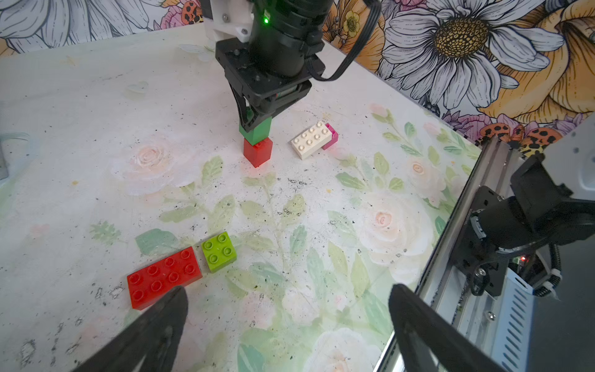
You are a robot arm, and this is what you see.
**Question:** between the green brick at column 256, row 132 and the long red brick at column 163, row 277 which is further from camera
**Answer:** The green brick

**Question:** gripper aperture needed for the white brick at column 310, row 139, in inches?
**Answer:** 1.5 inches

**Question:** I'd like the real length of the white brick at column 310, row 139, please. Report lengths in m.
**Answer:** 0.066 meters

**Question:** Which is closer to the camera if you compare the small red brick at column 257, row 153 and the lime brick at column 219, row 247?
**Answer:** The lime brick

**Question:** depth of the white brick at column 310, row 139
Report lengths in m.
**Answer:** 0.349 meters

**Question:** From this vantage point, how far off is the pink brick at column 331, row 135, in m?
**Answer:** 0.354 meters

